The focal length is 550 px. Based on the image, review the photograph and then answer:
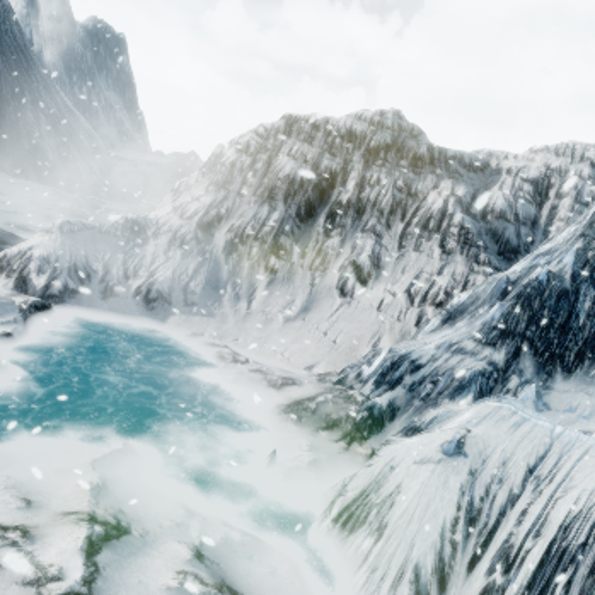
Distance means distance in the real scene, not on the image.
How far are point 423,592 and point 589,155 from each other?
40.9ft

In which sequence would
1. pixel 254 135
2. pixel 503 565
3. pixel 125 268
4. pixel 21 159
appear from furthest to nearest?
pixel 21 159
pixel 254 135
pixel 125 268
pixel 503 565

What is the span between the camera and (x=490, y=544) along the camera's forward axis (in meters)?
4.37

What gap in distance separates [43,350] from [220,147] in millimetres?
7680

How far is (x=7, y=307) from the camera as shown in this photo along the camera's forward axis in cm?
806

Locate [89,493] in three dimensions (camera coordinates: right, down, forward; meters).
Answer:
(-1.69, 1.59, 4.29)

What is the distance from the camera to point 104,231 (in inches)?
438

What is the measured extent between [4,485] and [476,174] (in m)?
12.1

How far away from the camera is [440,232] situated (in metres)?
11.6

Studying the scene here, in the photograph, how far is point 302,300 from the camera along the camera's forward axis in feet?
35.5

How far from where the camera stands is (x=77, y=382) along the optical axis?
6.91m

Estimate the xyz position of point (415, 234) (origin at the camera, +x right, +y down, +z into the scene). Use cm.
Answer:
(244, -132, 1169)

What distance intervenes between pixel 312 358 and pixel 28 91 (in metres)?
28.0

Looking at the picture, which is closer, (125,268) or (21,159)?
(125,268)

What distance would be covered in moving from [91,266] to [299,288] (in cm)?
404

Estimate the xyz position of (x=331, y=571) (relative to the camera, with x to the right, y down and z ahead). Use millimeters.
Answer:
(278, 2315, 4568)

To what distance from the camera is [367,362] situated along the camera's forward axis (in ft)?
26.0

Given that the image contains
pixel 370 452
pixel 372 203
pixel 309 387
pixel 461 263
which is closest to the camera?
pixel 370 452

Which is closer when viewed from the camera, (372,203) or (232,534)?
(232,534)

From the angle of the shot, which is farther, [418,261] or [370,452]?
[418,261]

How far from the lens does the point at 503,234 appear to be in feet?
39.3

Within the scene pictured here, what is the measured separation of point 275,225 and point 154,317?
3.49 metres

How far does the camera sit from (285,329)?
1012cm
